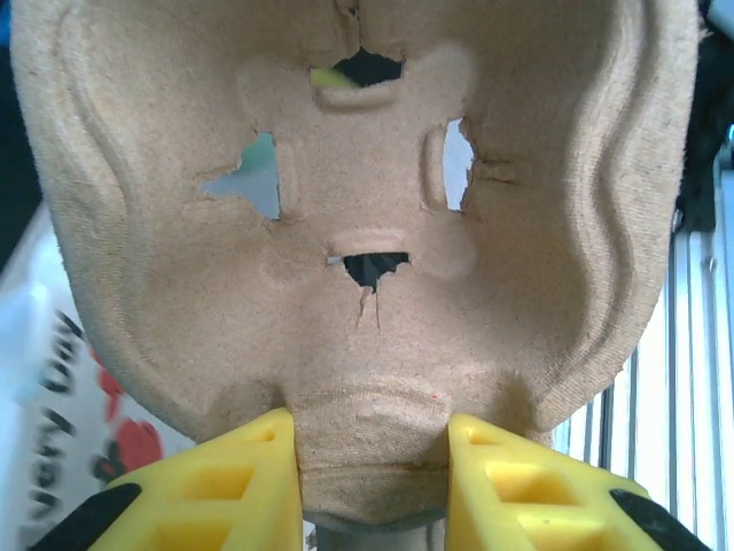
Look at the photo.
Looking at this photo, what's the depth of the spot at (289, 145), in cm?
11.6 cm.
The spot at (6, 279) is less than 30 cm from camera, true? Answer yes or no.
No.
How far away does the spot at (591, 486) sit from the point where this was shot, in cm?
6.3 cm.
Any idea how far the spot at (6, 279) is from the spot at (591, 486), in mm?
743 mm.
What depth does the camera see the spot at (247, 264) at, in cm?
11.2 cm.
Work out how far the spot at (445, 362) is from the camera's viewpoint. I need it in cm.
9.2 cm.
